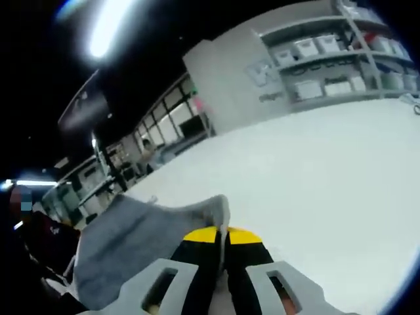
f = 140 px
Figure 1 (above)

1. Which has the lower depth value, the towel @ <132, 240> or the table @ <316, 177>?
That would be the table.
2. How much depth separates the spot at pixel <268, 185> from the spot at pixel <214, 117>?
by 2.7 metres
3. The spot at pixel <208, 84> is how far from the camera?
Roughly 2.6 metres from the viewpoint.
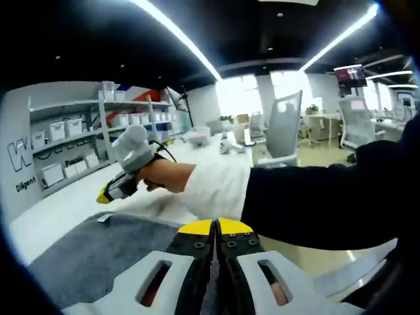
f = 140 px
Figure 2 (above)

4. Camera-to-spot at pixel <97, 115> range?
It's about 2.2 metres away.
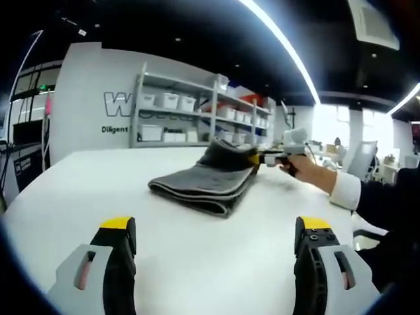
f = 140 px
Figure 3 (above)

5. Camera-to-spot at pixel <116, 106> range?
Depth: 2.1 metres.
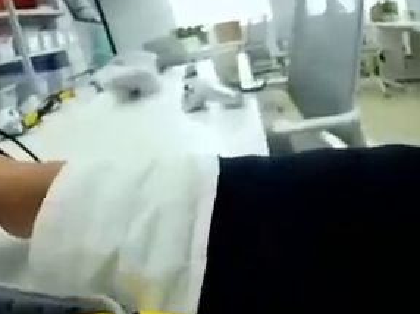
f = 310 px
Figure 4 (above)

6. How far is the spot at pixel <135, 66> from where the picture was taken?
The spot at pixel <135, 66> sits about 0.9 metres away.
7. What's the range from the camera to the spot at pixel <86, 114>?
I'd estimate 0.8 metres.
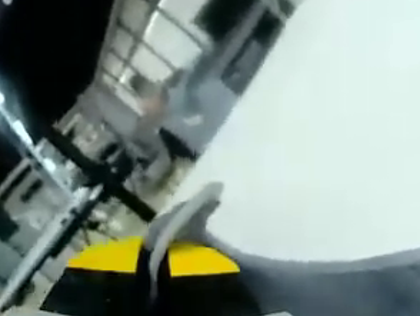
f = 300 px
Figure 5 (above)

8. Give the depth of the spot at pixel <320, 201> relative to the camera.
The spot at pixel <320, 201> sits about 0.2 metres away.
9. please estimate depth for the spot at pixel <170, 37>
Approximately 4.4 metres.
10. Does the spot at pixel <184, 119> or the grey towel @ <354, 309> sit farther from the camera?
The more distant is the spot at pixel <184, 119>.
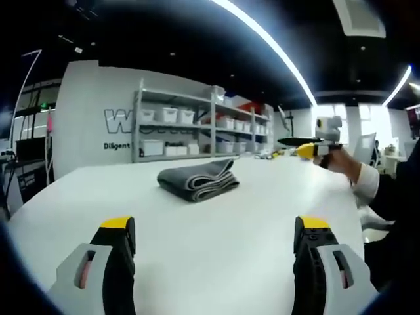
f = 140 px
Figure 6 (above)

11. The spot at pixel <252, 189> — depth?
0.4 metres from the camera.
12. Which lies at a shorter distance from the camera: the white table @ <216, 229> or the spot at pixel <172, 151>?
That would be the white table @ <216, 229>.
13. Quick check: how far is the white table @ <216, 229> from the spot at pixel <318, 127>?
~0.4 metres
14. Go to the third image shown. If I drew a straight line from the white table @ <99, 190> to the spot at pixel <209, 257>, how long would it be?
About 0.3 metres apart.
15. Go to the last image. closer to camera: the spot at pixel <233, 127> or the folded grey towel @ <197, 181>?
The closer one is the folded grey towel @ <197, 181>.
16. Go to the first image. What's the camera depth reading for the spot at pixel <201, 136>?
It's about 2.8 metres away.
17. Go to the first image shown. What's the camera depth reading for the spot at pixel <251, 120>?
Approximately 2.7 metres.
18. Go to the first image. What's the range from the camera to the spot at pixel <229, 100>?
Looks like 2.6 metres.
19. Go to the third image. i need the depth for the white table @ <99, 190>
Its depth is about 0.2 metres.
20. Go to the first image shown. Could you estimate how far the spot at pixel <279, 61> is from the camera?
It's roughly 1.5 metres from the lens.
